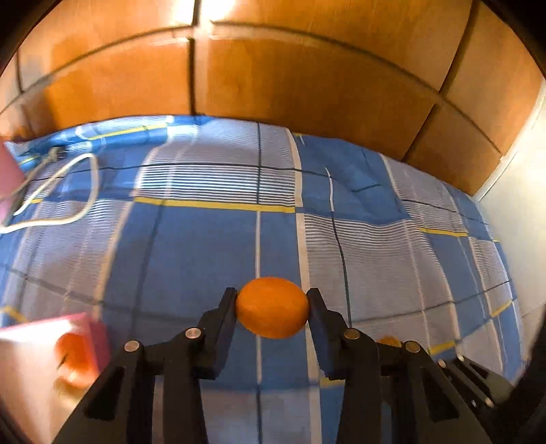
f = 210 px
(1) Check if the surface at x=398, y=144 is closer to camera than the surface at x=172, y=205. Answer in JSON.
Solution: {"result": false}
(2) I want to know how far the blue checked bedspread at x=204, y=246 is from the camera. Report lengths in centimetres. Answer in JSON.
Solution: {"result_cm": 17.0}
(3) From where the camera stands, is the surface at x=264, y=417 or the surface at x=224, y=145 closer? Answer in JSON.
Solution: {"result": "surface at x=264, y=417"}
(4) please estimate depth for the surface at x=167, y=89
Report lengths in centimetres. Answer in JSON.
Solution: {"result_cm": 21.0}
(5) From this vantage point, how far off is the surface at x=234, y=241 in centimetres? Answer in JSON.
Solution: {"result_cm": 17.8}
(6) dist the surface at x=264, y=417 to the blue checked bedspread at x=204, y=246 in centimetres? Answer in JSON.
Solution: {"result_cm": 14.3}
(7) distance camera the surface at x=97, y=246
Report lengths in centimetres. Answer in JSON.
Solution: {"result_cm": 14.4}
